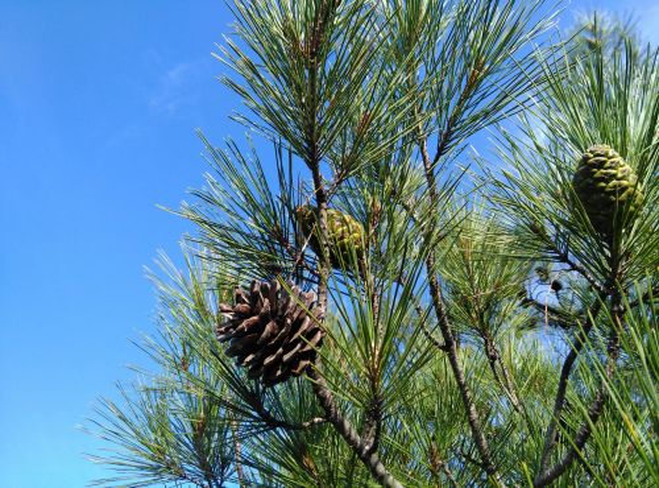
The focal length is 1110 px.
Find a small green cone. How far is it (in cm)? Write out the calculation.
Position in the image: (606, 189)
Opposite edges: (595, 145), (612, 235)
Size in the image = √((612 - 595)² + (235 - 145)²) = 92 px
Actual size ≈ 6.0 cm
Distance from the camera = focal length · actual size / size in the image = 1110 · 6.0 / 92 = 72.4 cm
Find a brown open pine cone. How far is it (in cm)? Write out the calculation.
Position in the image: (272, 331)
Opposite edges: (220, 311), (318, 347)
Size in the image = √((318 - 220)² + (347 - 311)²) = 104 px
Actual size ≈ 7.0 cm
Distance from the camera = focal length · actual size / size in the image = 1110 · 7.0 / 104 = 74.7 cm
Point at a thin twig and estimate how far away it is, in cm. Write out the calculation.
Position in the image: (448, 334)
Opposite edges: (419, 128), (496, 482)
Size in the image = √((496 - 419)² + (482 - 128)²) = 362 px
Actual size ≈ 29.0 cm
Distance from the camera = focal length · actual size / size in the image = 1110 · 29.0 / 362 = 88.9 cm
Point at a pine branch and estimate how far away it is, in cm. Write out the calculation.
Position in the image: (564, 381)
Opposite edges: (538, 478), (600, 294)
Size in the image = √((600 - 538)² + (478 - 294)²) = 194 px
Actual size ≈ 13.7 cm
Distance from the camera = focal length · actual size / size in the image = 1110 · 13.7 / 194 = 78.4 cm
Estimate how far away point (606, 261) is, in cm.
76.6
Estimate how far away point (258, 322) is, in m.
0.744
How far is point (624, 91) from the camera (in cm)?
78.3
